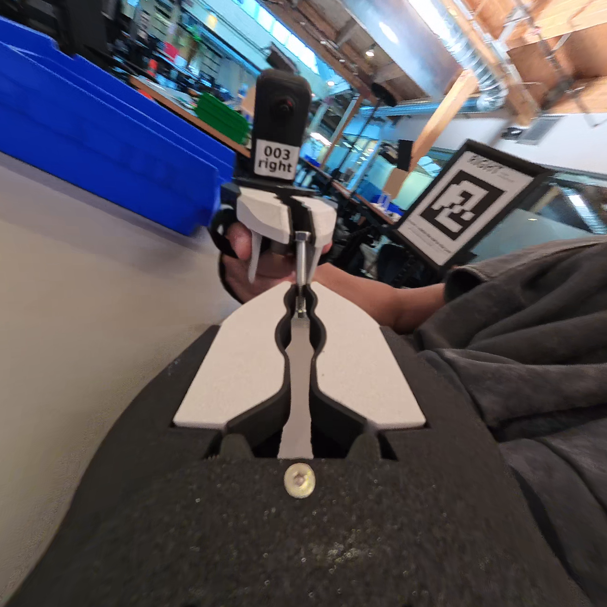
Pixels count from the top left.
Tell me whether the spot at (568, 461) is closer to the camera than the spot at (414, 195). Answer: yes
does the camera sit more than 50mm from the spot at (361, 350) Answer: yes
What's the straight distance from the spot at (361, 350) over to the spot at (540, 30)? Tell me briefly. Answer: It comes to 4583mm.
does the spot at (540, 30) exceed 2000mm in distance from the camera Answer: yes
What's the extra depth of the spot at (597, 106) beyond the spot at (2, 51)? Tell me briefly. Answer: Around 2840mm, I think.
